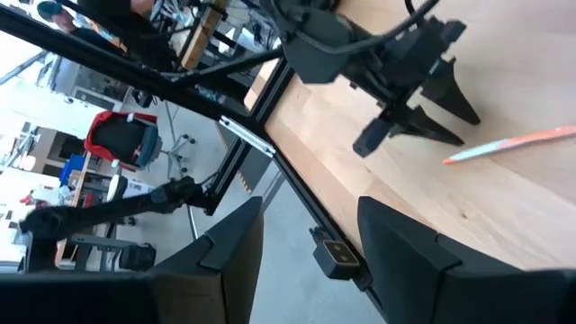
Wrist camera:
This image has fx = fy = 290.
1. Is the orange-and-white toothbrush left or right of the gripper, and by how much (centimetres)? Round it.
My estimate is 25 centimetres right.
